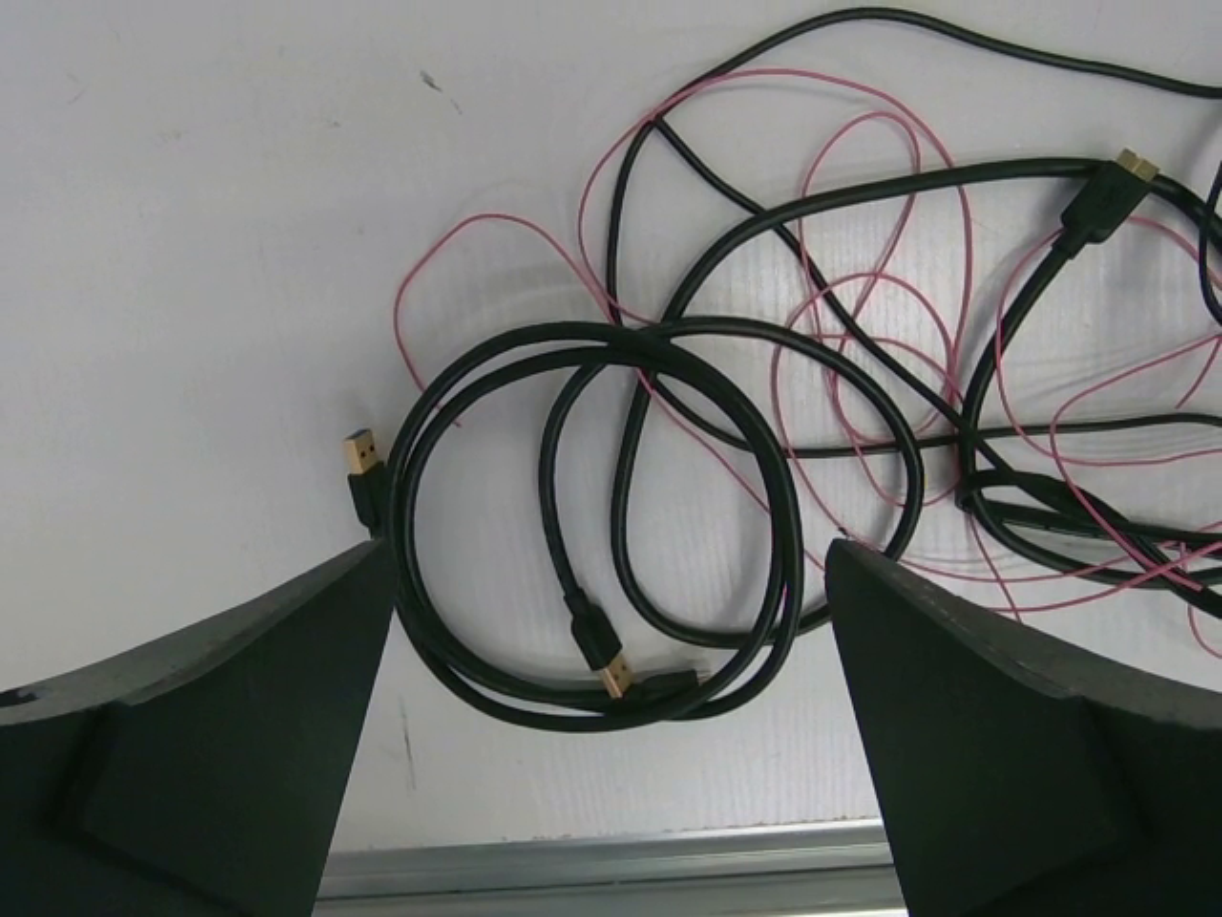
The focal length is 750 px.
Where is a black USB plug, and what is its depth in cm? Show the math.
Location: (1114, 191)
Edge pixels: (1082, 187), (1123, 222)
Size in the image = sqrt((1123 - 1082)**2 + (222 - 187)**2) = 54 px
True size ~ 1.5 cm
Distance from the camera = focal length * true size / size in the image = 750 * 1.5 / 54 = 20.8 cm
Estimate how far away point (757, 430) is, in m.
0.225
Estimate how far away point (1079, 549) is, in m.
0.253
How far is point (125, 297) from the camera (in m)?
0.249
